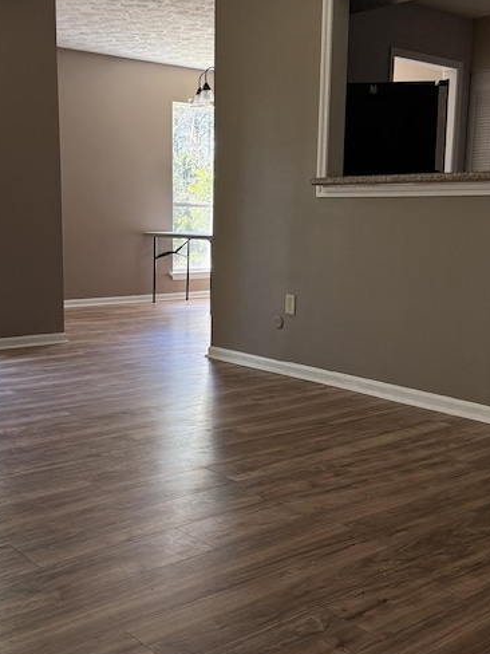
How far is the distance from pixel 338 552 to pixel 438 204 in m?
2.03

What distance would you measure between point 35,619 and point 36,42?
440 centimetres

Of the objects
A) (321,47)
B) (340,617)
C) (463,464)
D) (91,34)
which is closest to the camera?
(340,617)

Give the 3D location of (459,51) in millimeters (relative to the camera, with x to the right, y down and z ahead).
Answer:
(1658, -2133, 5929)

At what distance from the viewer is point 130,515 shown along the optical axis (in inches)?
88.5

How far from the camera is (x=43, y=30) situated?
510 cm

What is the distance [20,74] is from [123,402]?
2662 millimetres

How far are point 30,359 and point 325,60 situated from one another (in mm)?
2520

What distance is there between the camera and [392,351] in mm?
3831

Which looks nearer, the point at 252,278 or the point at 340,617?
the point at 340,617

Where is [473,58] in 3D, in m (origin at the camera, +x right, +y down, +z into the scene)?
(1.80, -2.12, 6.06)

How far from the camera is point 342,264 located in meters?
4.04

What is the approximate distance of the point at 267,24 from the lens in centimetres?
433

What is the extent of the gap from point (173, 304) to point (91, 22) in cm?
285

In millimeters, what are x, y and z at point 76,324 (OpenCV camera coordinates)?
(-1427, -17, 6315)

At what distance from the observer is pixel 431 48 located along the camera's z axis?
5.64 meters

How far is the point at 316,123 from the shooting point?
4104 mm

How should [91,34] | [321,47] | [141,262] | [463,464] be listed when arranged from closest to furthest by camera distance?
1. [463,464]
2. [321,47]
3. [91,34]
4. [141,262]

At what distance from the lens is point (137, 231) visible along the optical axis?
7.86 meters

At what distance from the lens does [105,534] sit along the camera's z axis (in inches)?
83.0

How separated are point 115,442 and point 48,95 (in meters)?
3.14

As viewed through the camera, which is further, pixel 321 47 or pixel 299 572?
pixel 321 47

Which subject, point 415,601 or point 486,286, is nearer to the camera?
point 415,601
